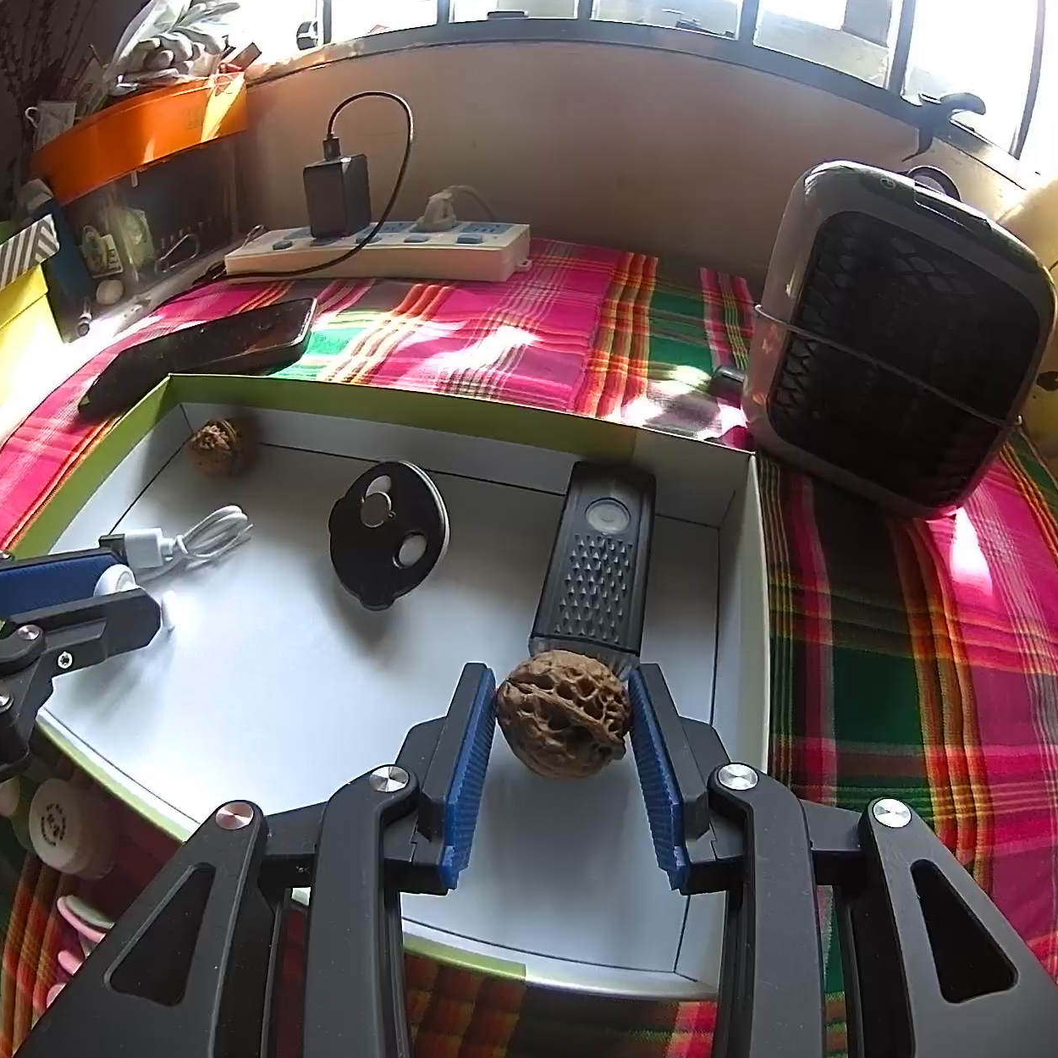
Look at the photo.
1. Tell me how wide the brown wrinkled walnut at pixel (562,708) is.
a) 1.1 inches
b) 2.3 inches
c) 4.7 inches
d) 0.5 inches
a
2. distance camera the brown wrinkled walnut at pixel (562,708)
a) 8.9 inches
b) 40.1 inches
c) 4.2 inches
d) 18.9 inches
c
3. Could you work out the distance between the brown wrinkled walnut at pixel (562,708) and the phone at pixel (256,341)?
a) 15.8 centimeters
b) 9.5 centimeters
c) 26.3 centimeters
c
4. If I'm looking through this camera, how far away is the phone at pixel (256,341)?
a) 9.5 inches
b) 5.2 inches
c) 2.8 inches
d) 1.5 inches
a
